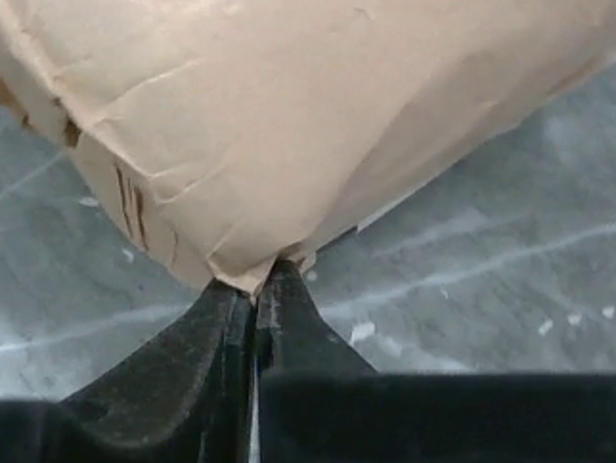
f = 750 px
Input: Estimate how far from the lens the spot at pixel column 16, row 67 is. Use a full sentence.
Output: Relative to the camera, the spot at pixel column 16, row 67 sits at a depth of 10.9cm.
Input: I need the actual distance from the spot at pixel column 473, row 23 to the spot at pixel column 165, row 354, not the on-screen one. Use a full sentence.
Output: The vector from the spot at pixel column 473, row 23 to the spot at pixel column 165, row 354 has a length of 6.7cm.
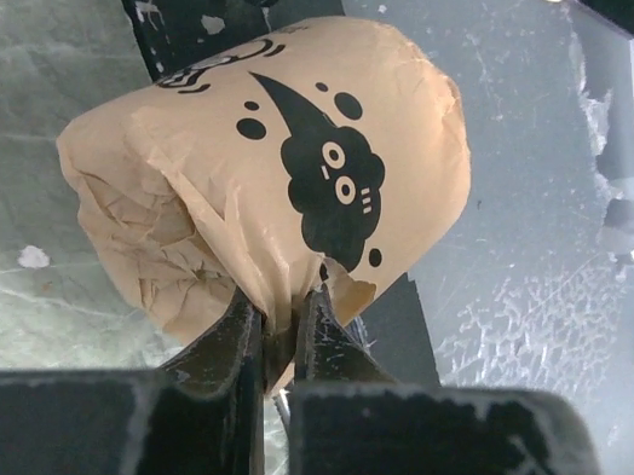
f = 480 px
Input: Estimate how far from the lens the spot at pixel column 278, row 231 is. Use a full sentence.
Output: Relative to the camera, the spot at pixel column 278, row 231 sits at a depth of 12.1cm.
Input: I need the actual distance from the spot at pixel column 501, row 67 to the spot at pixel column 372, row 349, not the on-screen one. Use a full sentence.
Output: The vector from the spot at pixel column 501, row 67 to the spot at pixel column 372, row 349 has a length of 23.1cm.
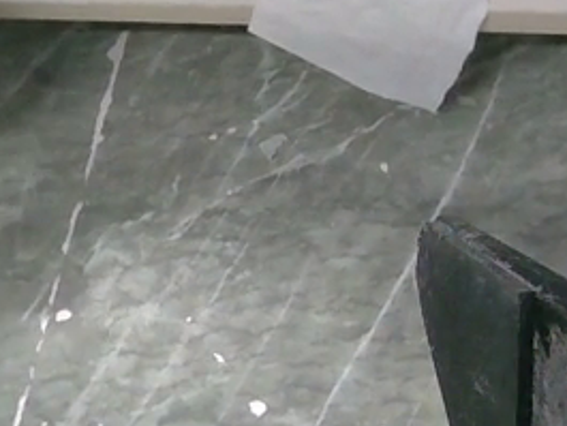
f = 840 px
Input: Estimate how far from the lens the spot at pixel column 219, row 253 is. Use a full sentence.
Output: Relative to the camera, the spot at pixel column 219, row 253 sits at a depth of 42.2cm.
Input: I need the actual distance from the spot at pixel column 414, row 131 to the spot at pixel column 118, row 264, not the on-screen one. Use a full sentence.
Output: The vector from the spot at pixel column 414, row 131 to the spot at pixel column 118, row 264 has a length of 16.4cm.
